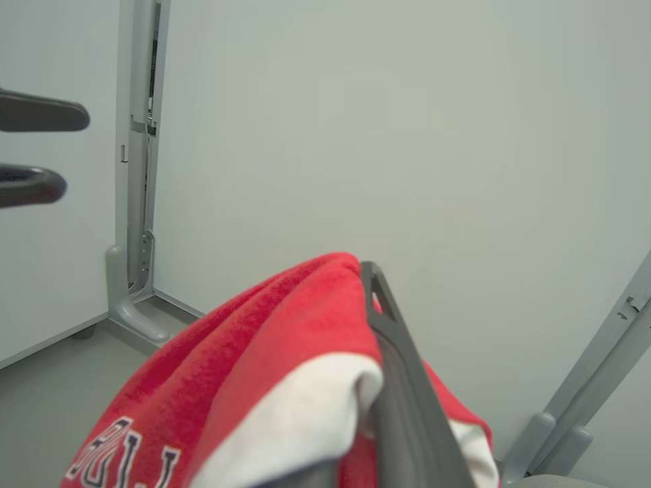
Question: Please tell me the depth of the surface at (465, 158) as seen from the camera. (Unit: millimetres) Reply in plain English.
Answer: Its depth is about 516 mm.

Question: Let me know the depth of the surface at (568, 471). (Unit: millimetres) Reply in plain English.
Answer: 554 mm.

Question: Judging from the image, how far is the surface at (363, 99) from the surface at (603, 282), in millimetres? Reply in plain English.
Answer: Looks like 483 mm.

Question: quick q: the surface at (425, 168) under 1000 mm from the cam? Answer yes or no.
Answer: yes

